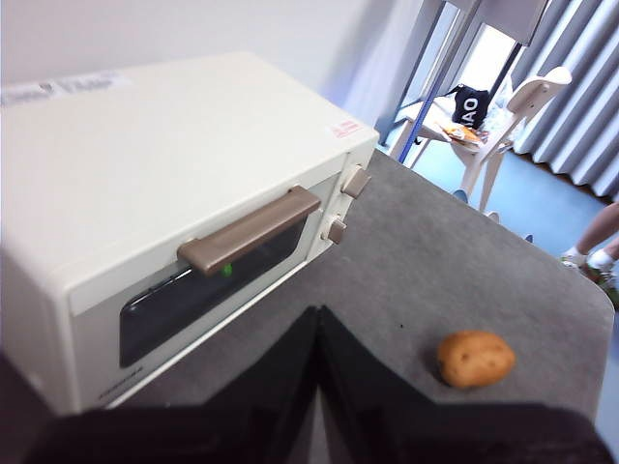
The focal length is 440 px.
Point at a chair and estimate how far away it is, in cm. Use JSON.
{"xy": [527, 98], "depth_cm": 160.7}
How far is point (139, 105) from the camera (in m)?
0.382
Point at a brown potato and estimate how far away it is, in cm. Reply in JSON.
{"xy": [476, 358], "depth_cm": 48.6}
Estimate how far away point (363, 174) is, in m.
0.490
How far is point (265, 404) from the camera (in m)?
0.078
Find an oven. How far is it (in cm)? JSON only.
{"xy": [192, 184], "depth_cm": 32.7}
